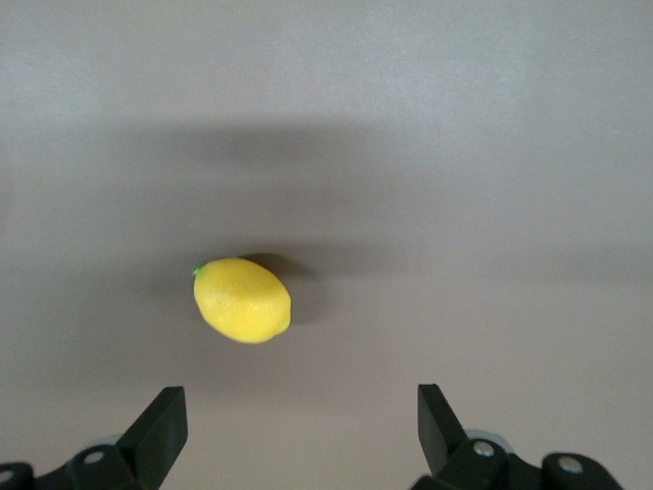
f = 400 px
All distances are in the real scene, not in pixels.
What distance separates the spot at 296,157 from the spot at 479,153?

It's about 14.5cm.

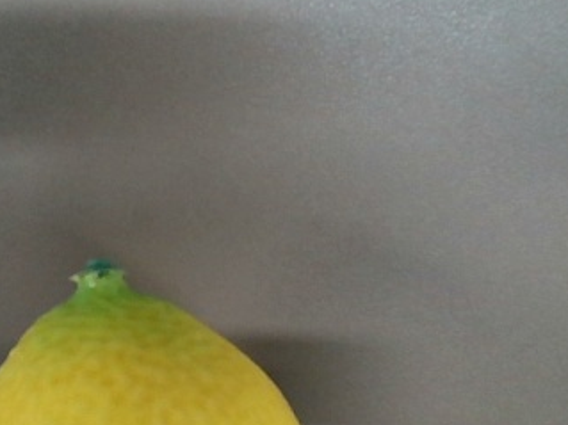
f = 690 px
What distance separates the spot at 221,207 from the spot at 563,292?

It's about 9.3cm.

